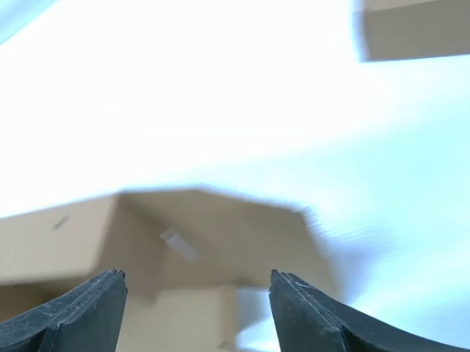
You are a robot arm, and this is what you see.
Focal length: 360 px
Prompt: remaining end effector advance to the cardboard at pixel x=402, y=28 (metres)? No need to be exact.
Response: Approx. 0.22 metres.

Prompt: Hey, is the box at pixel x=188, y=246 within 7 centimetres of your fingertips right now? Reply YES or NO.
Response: NO.

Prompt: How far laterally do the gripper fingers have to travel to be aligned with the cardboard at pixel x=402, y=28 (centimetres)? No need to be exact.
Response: 17 centimetres right.

